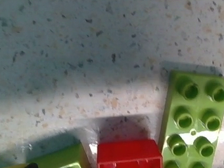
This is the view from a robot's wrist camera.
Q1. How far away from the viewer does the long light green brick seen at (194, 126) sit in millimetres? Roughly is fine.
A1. Approximately 135 mm

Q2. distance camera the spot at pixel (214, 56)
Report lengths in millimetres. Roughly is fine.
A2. Approximately 135 mm

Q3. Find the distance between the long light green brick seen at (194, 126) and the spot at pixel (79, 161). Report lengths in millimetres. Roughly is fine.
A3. Approximately 63 mm

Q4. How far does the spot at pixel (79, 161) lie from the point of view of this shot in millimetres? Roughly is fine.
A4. Approximately 129 mm

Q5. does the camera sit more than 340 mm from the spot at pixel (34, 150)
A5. No

